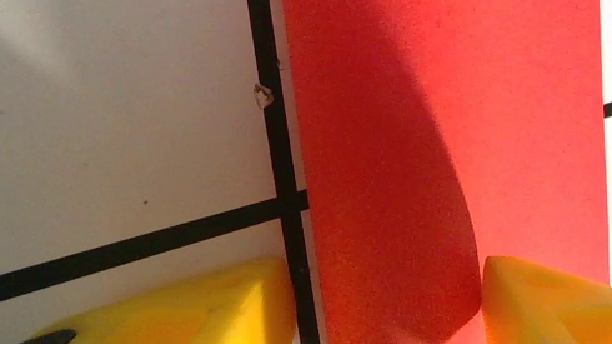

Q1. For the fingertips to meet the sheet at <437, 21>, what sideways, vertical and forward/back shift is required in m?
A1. It needs 0.012 meters to the right, 0.042 meters up and 0.027 meters forward.

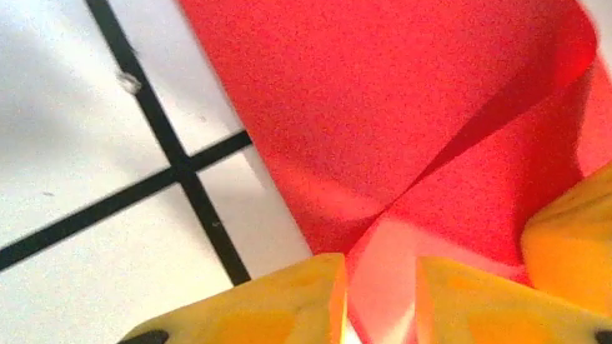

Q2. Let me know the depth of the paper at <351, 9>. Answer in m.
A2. About 0.118 meters from the camera.

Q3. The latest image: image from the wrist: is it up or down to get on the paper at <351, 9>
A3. Head up to aim at the paper at <351, 9>.

